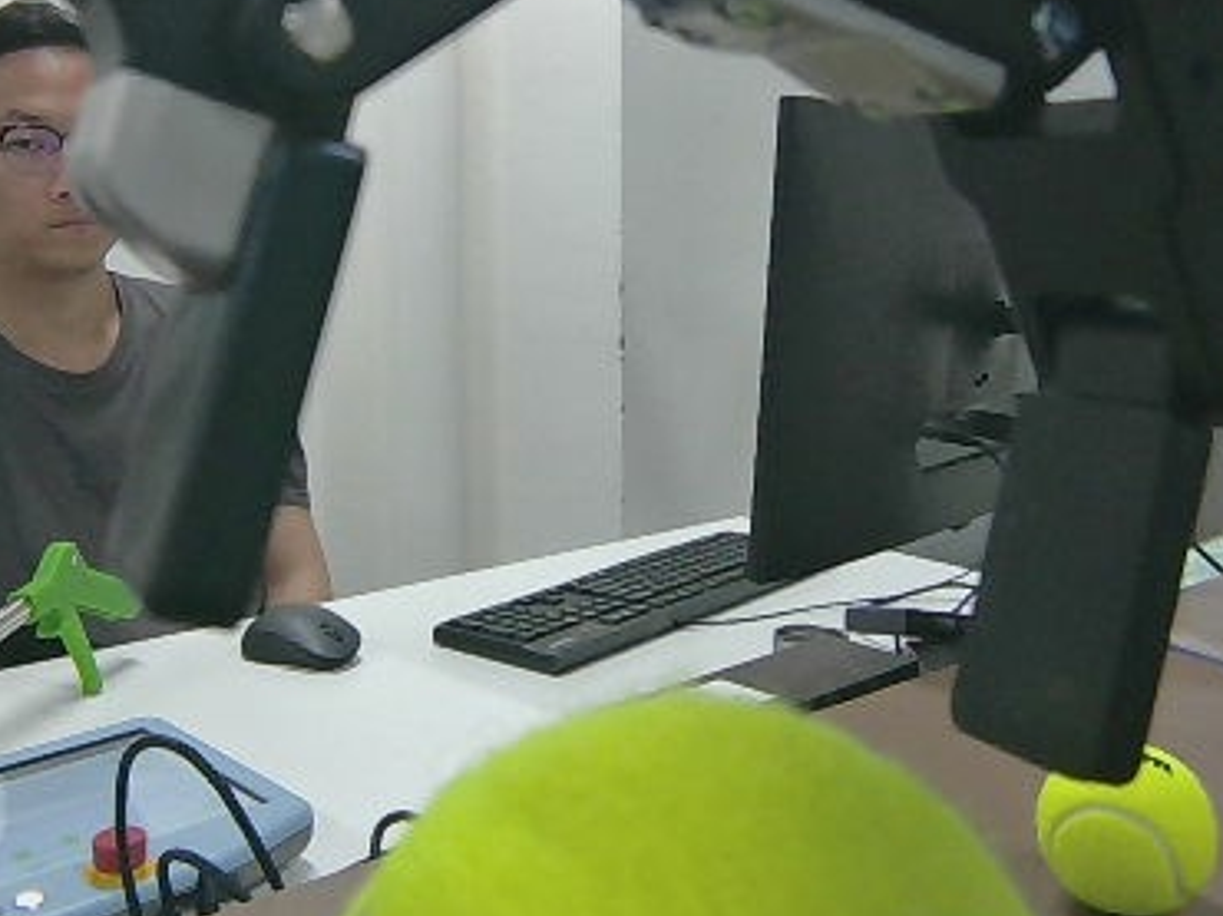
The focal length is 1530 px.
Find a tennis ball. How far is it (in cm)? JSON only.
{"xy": [1125, 844], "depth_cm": 59.6}
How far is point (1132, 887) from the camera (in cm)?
59.8
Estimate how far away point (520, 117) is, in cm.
252.5
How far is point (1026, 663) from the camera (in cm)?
16.0
